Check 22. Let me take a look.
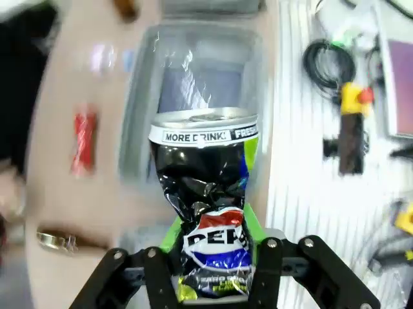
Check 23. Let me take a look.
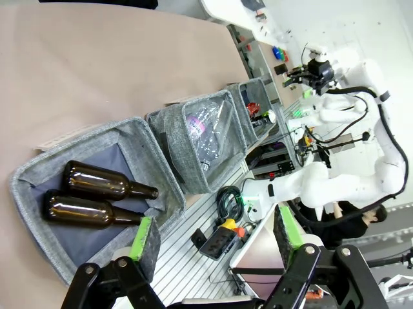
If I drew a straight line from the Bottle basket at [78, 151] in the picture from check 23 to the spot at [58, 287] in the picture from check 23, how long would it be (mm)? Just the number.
247
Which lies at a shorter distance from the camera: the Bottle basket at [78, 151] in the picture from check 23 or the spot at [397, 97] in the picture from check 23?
Bottle basket at [78, 151] in the picture from check 23
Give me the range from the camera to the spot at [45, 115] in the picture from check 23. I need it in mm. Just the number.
347
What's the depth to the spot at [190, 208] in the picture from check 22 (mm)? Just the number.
120
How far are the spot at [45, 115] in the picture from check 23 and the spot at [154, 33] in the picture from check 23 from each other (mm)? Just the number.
431
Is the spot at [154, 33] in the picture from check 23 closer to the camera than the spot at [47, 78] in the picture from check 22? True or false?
false
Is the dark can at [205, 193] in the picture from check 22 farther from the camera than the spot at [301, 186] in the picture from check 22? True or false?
false
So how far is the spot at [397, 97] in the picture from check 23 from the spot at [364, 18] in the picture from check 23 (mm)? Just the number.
1123
